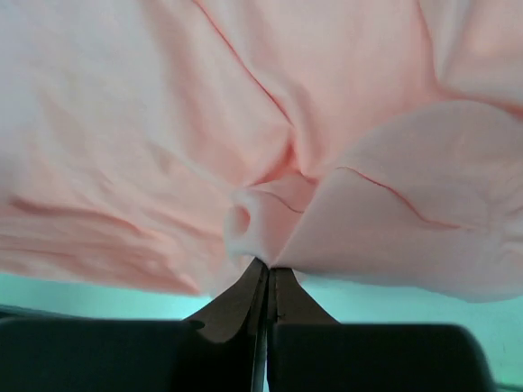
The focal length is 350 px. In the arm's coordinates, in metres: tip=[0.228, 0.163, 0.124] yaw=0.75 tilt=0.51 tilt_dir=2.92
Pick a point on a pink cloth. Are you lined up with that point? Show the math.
Pink cloth: at (375, 141)
Where the gripper would land: (318, 189)
Error right in the picture ≈ 0.030 m
Error up in the picture ≈ 0.028 m
Picture right, in the arm's axes = (cos(yaw), sin(yaw)) = (cos(0.75), sin(0.75)) = (0.732, 0.682)
Picture up, in the arm's axes = (-sin(yaw), cos(yaw)) = (-0.682, 0.732)
Move = error right · picture right + error up · picture up = 0.030 · (0.732, 0.682) + 0.028 · (-0.682, 0.732) = (0.003, 0.041) m
New position = tip + move = (0.228, 0.163) + (0.003, 0.041) = (0.231, 0.204) m
Length of the move = √(0.003² + 0.041²) = 0.041 m
Lined up (within 0.02 m)? 0.041 ≥ 0.02, so no
